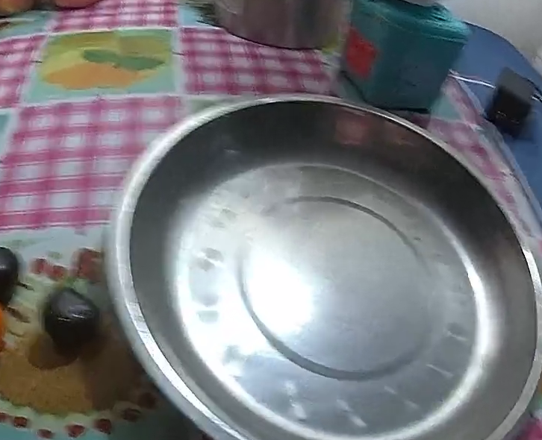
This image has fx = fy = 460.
How far are the point at [490, 19] and the point at [446, 368] from each other?
1. 0.91 m
2. 0.57 m
=> 2
distance from the point at [270, 147] to the point at [164, 381]?
1. 0.10 m
2. 0.17 m
=> 2
Say the depth of the point at [350, 355].
1. 0.13 m
2. 0.22 m
3. 0.07 m
=> 2
Please compute the straight-line distance between the point at [187, 411] and the point at [350, 355].
1. 0.09 m
2. 0.06 m
3. 0.04 m
=> 1
the point at [187, 411] further than 0.06 m from cam
1. No
2. Yes
=> 2
Give me the depth of the point at [270, 147].
1. 0.29 m
2. 0.08 m
3. 0.15 m
4. 0.04 m
=> 1
Of the two, the point at [164, 381] and the point at [409, 348], which one is farther back?
1. the point at [409, 348]
2. the point at [164, 381]
=> 1
